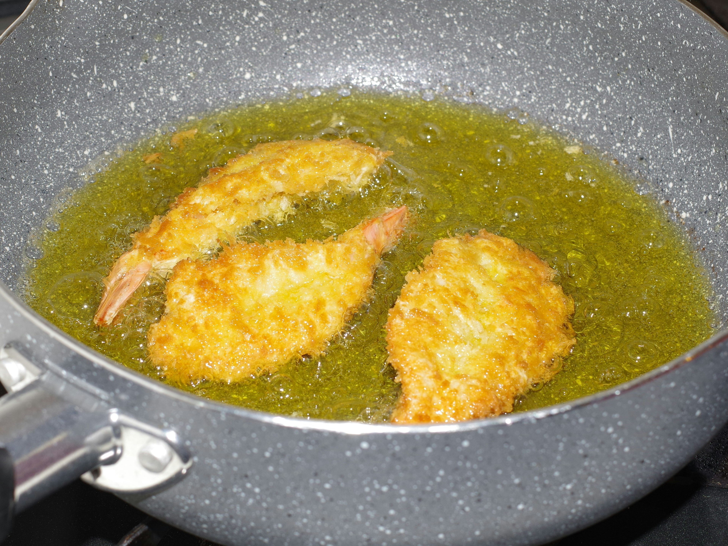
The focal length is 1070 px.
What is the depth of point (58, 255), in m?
0.320
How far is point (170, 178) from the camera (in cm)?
34.2
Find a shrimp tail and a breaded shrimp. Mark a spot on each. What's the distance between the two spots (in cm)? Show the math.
Shrimp tail: at (120, 288), depth ≈ 30.5 cm
Breaded shrimp: at (236, 207), depth ≈ 32.3 cm
Offset across the image ≈ 3.9 cm
Depth offset = 32.3 − 30.5 = 1.8 cm
Distance = √(offset across the image² + depth offset²) = √(3.9² + 1.8²) = 4.3 cm
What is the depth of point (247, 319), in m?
0.295
